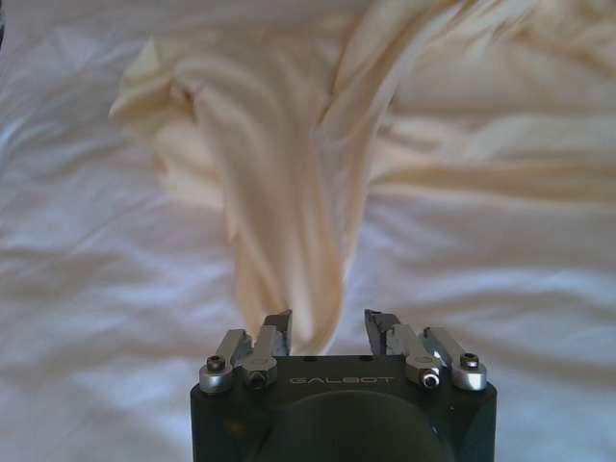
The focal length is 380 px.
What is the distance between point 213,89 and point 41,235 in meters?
0.216

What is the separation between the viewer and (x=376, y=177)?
326 millimetres

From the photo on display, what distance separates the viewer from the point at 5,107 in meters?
0.545

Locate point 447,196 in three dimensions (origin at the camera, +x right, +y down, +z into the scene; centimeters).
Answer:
(11.2, -3.2, 30.8)

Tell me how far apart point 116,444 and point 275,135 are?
0.255 m

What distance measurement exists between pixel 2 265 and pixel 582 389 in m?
0.472

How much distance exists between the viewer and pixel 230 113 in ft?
1.056

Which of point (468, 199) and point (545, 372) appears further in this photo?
point (468, 199)

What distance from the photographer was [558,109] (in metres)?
0.336

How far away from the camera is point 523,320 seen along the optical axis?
0.253m

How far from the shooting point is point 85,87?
522 millimetres

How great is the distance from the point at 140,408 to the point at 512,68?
445 mm

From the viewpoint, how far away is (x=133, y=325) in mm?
289

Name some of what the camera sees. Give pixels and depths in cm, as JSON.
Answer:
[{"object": "garment", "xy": [290, 220], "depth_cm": 29.5}]

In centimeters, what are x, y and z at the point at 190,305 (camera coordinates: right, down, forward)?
(-9.2, 5.3, 29.0)

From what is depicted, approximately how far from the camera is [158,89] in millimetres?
378

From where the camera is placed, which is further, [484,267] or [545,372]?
[484,267]

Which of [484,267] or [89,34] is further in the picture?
[89,34]
